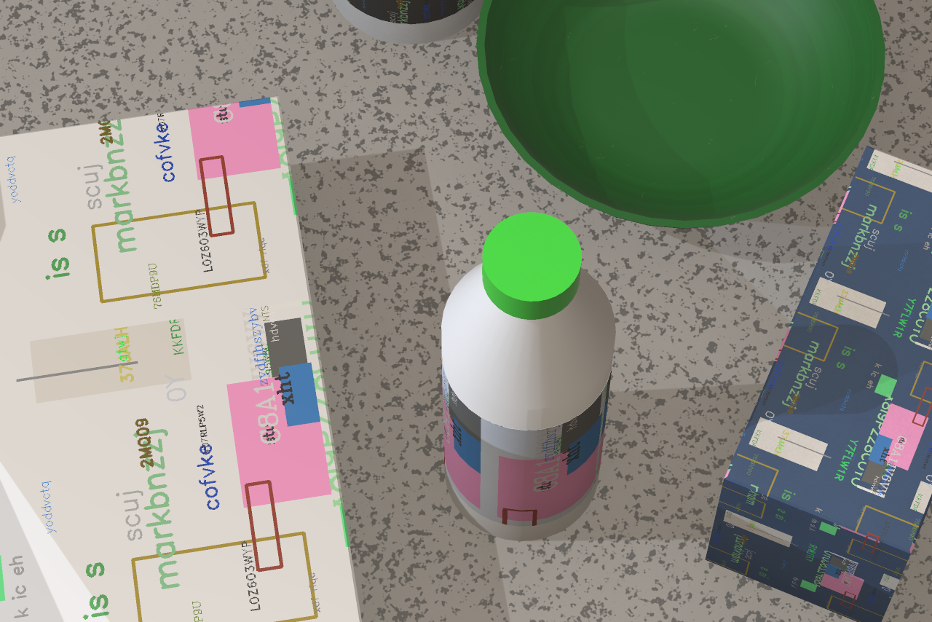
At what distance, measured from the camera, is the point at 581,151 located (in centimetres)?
101.5

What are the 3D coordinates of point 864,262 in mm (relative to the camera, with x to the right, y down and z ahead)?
(135, -16, 915)

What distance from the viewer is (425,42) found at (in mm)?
1043

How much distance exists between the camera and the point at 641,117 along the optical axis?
102.4 cm

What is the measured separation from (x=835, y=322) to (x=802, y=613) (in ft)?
0.360

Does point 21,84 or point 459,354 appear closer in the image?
point 459,354

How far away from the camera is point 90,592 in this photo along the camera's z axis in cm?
89.2

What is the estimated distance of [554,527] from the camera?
951 millimetres

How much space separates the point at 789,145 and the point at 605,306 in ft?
0.609

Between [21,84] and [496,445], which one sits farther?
[21,84]

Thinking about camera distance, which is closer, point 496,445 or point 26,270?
point 496,445

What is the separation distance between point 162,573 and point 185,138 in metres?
0.164

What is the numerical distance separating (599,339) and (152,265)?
0.181 m

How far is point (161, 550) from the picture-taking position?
2.946 ft

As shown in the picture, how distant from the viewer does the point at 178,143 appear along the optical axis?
96.3cm

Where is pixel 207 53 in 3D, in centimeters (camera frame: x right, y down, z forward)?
(-10.0, -9.9, 104.1)

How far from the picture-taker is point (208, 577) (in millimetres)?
894
